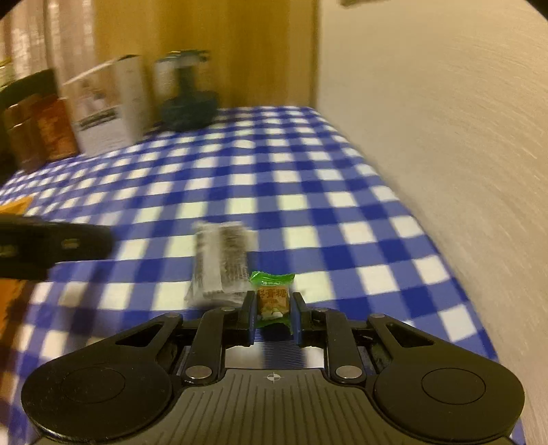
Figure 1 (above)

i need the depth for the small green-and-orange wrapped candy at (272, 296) About 139 mm
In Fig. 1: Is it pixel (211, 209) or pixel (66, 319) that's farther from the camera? Pixel (211, 209)
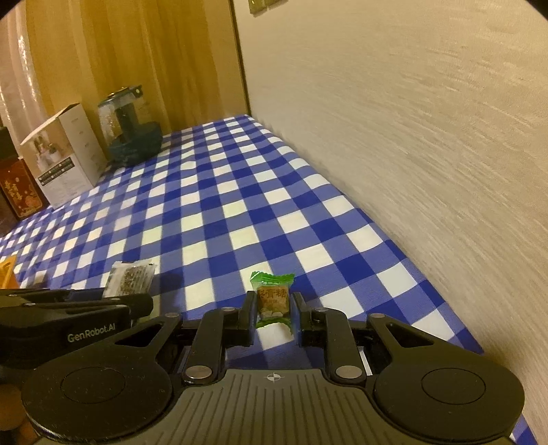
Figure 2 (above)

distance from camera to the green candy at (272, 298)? About 140 mm
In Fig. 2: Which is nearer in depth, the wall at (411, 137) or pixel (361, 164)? The wall at (411, 137)
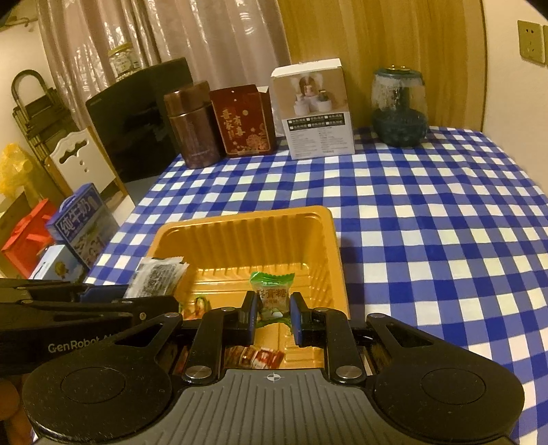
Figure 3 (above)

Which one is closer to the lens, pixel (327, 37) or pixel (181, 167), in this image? Pixel (327, 37)
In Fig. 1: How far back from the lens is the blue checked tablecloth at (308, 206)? About 267 mm
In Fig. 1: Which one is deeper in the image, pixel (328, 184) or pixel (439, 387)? Pixel (328, 184)
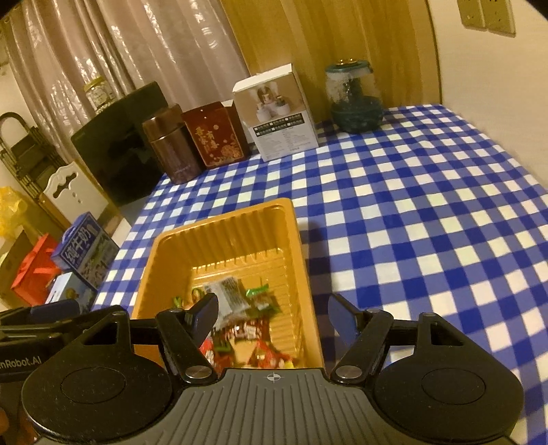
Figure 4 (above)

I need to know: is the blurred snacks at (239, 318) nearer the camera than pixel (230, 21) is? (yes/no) Yes
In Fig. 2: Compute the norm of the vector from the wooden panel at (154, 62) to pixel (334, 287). About 594 mm
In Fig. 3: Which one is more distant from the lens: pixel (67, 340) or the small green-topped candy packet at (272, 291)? The small green-topped candy packet at (272, 291)
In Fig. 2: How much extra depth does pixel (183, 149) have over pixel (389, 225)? About 252 mm
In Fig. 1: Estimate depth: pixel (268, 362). About 148 mm
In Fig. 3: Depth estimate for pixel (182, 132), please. About 515 mm
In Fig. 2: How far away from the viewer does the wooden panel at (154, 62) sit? About 439 mm
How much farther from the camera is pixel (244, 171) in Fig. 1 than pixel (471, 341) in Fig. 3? 147 mm
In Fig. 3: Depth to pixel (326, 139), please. About 467 mm
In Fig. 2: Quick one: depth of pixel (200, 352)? About 65 mm
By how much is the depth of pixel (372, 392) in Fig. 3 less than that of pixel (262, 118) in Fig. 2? 477 mm
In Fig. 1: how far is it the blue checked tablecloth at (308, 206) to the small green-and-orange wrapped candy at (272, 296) About 148 mm
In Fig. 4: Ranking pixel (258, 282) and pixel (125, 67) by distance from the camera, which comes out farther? Pixel (125, 67)
